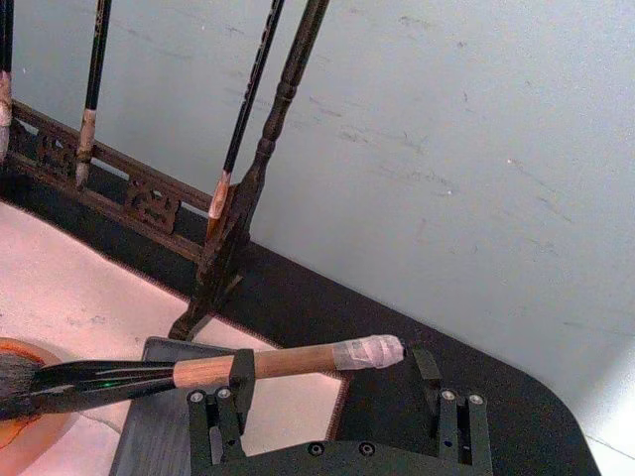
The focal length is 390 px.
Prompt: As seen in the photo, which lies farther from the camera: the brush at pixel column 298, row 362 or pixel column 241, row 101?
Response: Pixel column 241, row 101.

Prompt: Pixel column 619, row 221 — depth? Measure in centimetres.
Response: 37.8 cm.

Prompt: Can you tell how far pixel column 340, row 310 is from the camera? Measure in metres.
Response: 0.428 m.

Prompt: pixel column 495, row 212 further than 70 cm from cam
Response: No.

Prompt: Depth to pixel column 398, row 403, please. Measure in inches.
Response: 13.4 in.

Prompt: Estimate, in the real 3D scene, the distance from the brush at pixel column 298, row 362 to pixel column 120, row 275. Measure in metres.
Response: 0.230 m.

